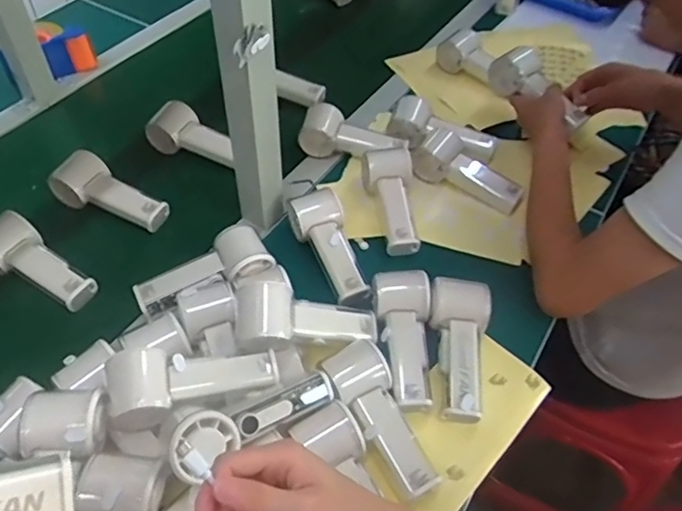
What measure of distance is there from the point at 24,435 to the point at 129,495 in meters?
0.10

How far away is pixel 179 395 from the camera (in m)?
0.51

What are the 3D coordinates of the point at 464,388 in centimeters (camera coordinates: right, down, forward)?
(12.3, 13.2, 57.2)

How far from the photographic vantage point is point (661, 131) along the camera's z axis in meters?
1.12

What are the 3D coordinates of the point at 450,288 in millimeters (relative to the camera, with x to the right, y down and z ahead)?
(118, 35, 619)

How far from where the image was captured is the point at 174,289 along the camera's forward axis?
62.8 cm

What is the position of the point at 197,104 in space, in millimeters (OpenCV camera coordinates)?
(-253, -267, 995)

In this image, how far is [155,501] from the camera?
458 millimetres

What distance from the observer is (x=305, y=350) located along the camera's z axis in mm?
608

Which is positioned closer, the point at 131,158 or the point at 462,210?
the point at 462,210

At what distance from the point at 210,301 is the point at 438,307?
24.3 centimetres

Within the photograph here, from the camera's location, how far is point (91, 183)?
723 mm

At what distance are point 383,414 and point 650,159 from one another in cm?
98.1

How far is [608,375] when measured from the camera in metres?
0.80

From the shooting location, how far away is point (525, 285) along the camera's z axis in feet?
2.32

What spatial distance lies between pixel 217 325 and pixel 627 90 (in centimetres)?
63.9

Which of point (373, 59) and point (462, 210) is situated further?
point (373, 59)

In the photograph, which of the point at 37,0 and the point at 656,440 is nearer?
the point at 656,440

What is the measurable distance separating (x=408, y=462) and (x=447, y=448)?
5.6 centimetres

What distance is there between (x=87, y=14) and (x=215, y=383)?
34.85 inches

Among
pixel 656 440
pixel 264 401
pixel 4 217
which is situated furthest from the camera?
pixel 656 440

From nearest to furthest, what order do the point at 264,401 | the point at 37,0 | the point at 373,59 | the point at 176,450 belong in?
the point at 176,450 → the point at 264,401 → the point at 37,0 → the point at 373,59

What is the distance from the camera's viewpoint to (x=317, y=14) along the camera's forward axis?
4.283 feet
